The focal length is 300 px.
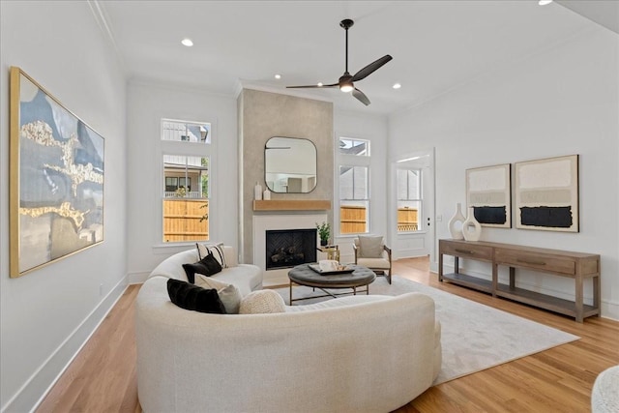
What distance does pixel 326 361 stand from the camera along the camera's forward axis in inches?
62.4

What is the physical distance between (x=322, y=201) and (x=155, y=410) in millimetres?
4303

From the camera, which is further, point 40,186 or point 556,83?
point 556,83

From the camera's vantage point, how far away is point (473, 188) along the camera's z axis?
16.6 ft

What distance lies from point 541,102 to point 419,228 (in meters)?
4.07

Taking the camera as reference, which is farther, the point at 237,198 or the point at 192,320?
the point at 237,198

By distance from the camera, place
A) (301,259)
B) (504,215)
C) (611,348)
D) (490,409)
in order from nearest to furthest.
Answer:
(490,409), (611,348), (504,215), (301,259)

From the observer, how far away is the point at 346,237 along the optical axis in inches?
261

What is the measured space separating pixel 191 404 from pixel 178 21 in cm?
381

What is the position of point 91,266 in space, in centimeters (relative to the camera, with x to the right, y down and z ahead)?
(-226, 62, 312)

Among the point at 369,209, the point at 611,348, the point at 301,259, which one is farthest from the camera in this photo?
the point at 369,209

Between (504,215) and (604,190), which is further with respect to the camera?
(504,215)

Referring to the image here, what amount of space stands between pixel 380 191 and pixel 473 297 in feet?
10.8

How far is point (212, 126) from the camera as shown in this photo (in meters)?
5.56

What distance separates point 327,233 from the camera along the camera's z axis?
531 centimetres

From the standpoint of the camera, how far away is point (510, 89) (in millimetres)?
4492

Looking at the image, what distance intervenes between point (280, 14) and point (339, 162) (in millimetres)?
3647

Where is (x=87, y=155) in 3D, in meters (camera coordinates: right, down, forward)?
(-2.15, -0.50, 2.92)

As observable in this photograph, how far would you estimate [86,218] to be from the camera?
289 cm

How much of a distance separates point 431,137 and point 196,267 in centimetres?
490

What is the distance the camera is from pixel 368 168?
696cm

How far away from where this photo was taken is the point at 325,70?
4.73 m

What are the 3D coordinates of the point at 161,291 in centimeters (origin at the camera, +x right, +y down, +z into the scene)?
(-101, 58, 205)
